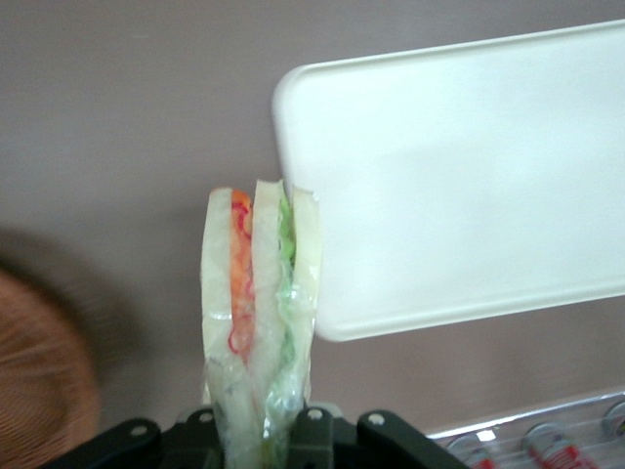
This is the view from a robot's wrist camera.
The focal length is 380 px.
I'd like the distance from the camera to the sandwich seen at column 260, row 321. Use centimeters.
12.5 cm.
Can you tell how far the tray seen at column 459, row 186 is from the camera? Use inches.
14.5 in.
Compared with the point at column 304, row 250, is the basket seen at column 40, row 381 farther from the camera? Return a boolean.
True
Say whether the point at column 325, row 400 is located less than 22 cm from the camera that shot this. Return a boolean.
False
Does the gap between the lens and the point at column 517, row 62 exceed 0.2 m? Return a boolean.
True
